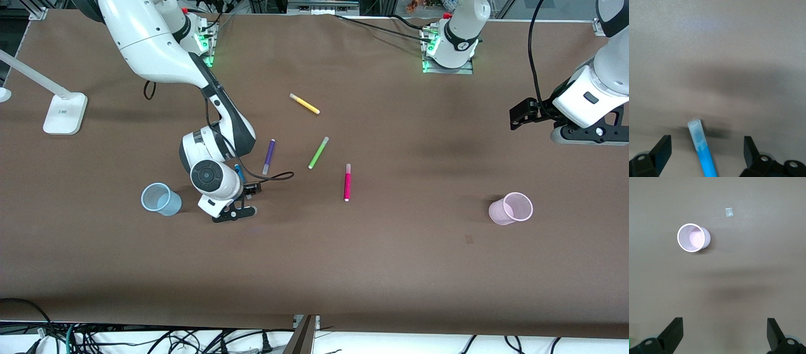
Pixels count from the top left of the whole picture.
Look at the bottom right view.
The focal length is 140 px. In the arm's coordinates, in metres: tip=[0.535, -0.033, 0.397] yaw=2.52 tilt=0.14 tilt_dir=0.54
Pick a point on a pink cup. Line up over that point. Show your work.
Pink cup: at (692, 237)
Spot straight below the gripper: (737, 260)
Offset right in the image ≈ -0.168 m
Offset up in the image ≈ 0.088 m
Image right, in the arm's axes = (cos(yaw), sin(yaw)) = (cos(2.52), sin(2.52)) = (-0.813, 0.582)
Image up, in the arm's axes = (-sin(yaw), cos(yaw)) = (-0.582, -0.813)
Move = offset right × image right + offset up × image up = -0.168 × (-0.813, 0.582) + 0.088 × (-0.582, -0.813) = (0.085, -0.169) m
Target = tip + move = (0.535, -0.033) + (0.085, -0.169) = (0.620, -0.202) m
Length of the move = √(0.085² + (-0.169)²) = 0.189 m
Already lined up (within 0.02 m)? 0.189 ≥ 0.02, so no
